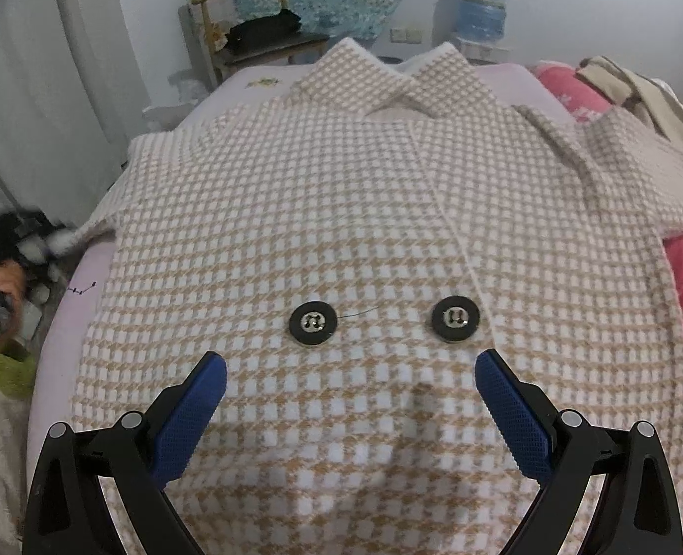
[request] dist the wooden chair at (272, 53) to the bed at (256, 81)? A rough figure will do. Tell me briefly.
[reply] The wooden chair at (272, 53) and the bed at (256, 81) sit about 63 centimetres from each other.
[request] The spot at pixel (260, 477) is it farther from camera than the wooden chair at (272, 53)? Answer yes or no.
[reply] No
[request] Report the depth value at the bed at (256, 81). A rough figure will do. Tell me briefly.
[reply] In camera coordinates, the bed at (256, 81) has a depth of 44 centimetres.
